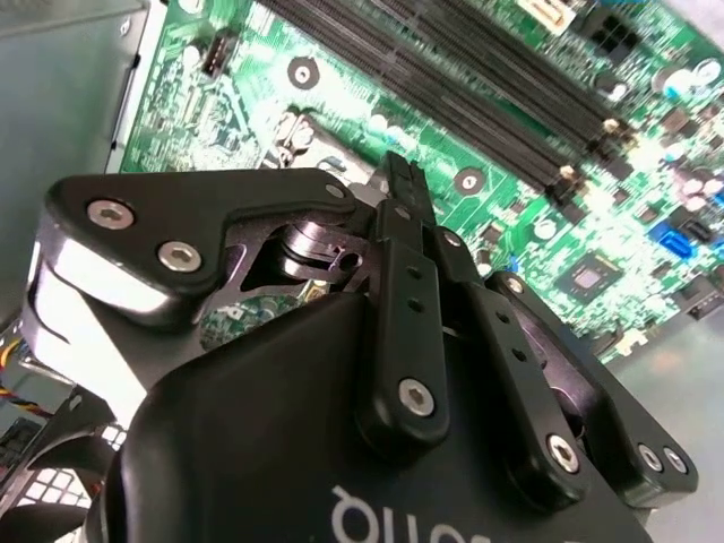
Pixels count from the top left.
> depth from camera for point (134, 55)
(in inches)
6.7
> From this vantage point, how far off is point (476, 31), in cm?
14.4
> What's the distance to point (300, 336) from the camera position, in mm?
78
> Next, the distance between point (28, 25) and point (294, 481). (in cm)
12.8
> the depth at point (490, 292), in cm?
11.1
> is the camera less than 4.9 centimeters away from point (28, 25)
Nope
